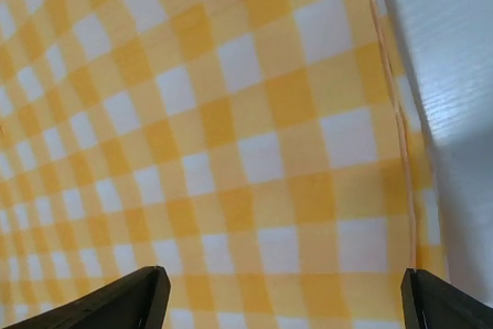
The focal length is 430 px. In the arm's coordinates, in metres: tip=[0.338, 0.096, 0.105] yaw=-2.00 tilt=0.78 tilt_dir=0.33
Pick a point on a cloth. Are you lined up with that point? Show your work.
Cloth: at (191, 118)
Going straight down, the gripper lands at: (376, 221)
Offset right in the picture: about -0.120 m
Offset up in the picture: about 0.042 m
Picture right, in the arm's axes = (cos(yaw), sin(yaw)) = (cos(-2.00), sin(-2.00)) = (-0.416, -0.909)
Picture up, in the arm's axes = (-sin(yaw), cos(yaw)) = (0.909, -0.416)
Move = offset right * picture right + offset up * picture up = -0.120 * (-0.416, -0.909) + 0.042 * (0.909, -0.416) = (0.088, 0.092) m
Target = tip + move = (0.338, 0.096) + (0.088, 0.092) = (0.426, 0.188) m
Distance to move = sqrt(0.088^2 + 0.092^2) = 0.127 m
Lined up (within 0.02 m)? 0.127 >= 0.02, so no
